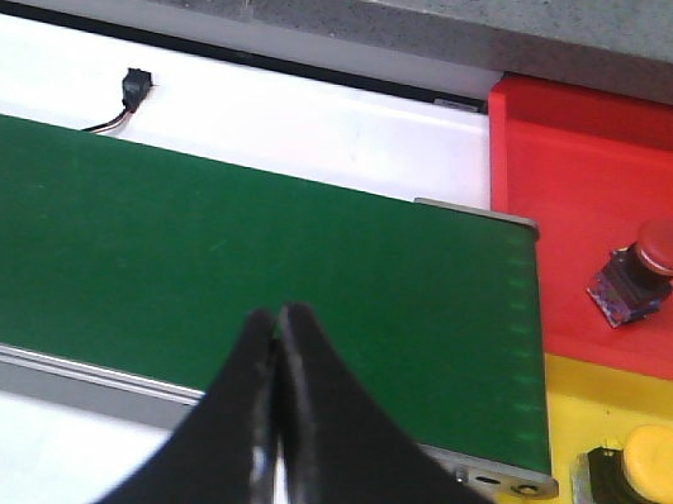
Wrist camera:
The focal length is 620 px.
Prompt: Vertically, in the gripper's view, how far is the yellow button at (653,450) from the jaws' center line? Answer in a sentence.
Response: In the end effector frame, the vertical misalignment between the approach axis and the yellow button at (653,450) is 15.5cm down.

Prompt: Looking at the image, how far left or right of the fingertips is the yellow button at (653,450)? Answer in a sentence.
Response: The side-to-side move that centers the gripper on the yellow button at (653,450) is 17.9cm right.

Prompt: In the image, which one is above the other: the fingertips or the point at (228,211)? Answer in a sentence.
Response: In the image, the point at (228,211) is above the fingertips.

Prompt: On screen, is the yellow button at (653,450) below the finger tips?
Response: Yes.

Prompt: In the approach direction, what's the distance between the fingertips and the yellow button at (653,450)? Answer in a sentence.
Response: The approach depth from the fingertips to the yellow button at (653,450) is about 14.3cm.

